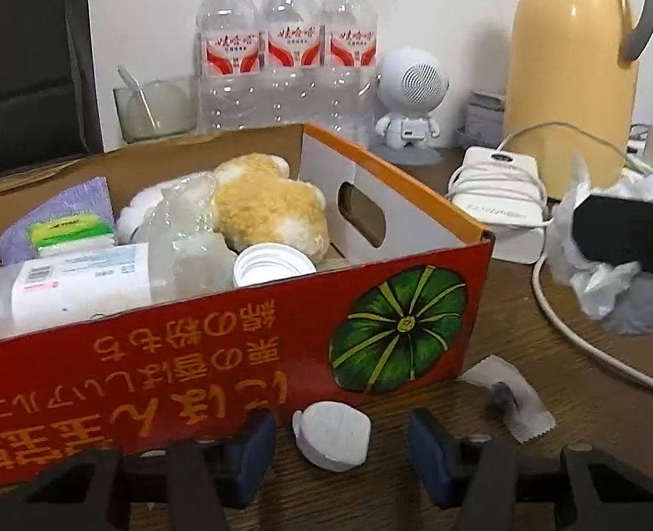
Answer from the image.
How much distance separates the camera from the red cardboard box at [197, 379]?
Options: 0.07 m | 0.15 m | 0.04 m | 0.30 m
0.15 m
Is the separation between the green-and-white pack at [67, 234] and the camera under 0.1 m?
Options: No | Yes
No
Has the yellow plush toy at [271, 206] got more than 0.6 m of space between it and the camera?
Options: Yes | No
No
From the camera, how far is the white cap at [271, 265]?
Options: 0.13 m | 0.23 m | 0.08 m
0.23 m
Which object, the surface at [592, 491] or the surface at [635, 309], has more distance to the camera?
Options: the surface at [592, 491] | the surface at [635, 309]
the surface at [635, 309]
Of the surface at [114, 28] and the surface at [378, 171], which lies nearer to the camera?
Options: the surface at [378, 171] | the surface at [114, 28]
the surface at [378, 171]
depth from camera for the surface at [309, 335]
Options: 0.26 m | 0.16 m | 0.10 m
0.16 m
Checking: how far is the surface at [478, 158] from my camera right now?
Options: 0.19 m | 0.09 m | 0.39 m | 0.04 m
0.39 m
